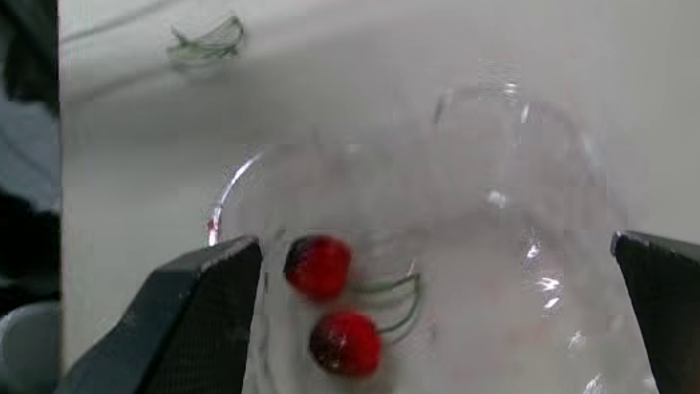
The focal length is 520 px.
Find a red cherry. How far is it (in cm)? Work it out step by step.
Position in the image: (343, 338)
Edges: (309, 337), (381, 347)
Span in the image = sqrt((381 - 309)^2 + (347 - 337)^2) = 73 px
True span ≈ 3.3 cm
Depth = focal length * true span / span in the image = 520 * 3.3 / 73 = 23.5 cm
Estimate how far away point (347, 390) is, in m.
0.240
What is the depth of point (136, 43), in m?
0.370
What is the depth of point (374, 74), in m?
0.333
